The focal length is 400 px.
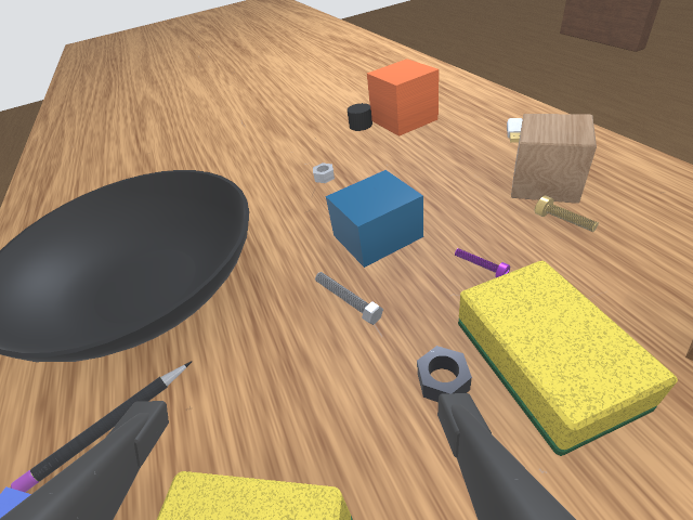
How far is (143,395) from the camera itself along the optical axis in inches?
9.33

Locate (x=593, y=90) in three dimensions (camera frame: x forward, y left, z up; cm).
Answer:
(236.6, -144.8, 99.2)

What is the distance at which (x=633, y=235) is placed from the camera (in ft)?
0.94

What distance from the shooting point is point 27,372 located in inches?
10.71

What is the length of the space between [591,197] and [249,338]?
28.4 cm

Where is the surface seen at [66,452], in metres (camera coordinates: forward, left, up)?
(0.218, 0.151, -0.104)

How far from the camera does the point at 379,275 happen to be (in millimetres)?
292

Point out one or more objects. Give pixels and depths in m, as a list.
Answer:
- sponge (561, 356): 0.193 m
- bowl (119, 265): 0.336 m
- pen (92, 433): 0.224 m
- block (376, 217): 0.278 m
- nut (447, 363): 0.226 m
- bolt (351, 299): 0.267 m

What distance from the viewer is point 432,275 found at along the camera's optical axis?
28.5 centimetres

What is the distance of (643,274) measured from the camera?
0.26 m

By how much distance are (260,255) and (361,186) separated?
98 mm

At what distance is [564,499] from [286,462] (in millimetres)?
129

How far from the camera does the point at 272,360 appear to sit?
0.25 meters

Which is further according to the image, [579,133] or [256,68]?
[256,68]

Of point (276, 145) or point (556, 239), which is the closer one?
point (556, 239)

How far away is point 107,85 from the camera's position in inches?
29.02

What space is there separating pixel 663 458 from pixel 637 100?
267.1cm

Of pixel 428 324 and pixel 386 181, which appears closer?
pixel 428 324
